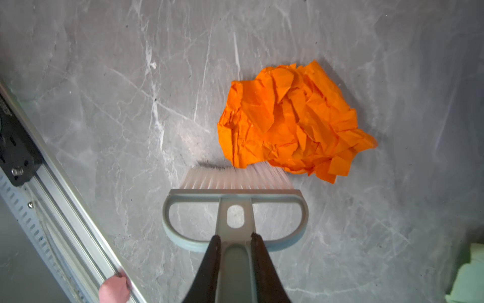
- How wide is the crumpled orange paper scrap at [290, 123], for grasping purposes? Use a full sentence.
- The crumpled orange paper scrap at [290, 123] measures 10.5 centimetres across.
- depth of the crumpled orange paper scrap at [290, 123]
Use a full sentence.
- The estimated depth of the crumpled orange paper scrap at [290, 123] from the camera is 14.1 centimetres.
- Find the real distance, not the image one, between the crumpled orange paper scrap at [290, 123] and the grey marble counter at [104, 78]. Use a full sentence.
- The distance separating the crumpled orange paper scrap at [290, 123] and the grey marble counter at [104, 78] is roughly 21.5 centimetres.
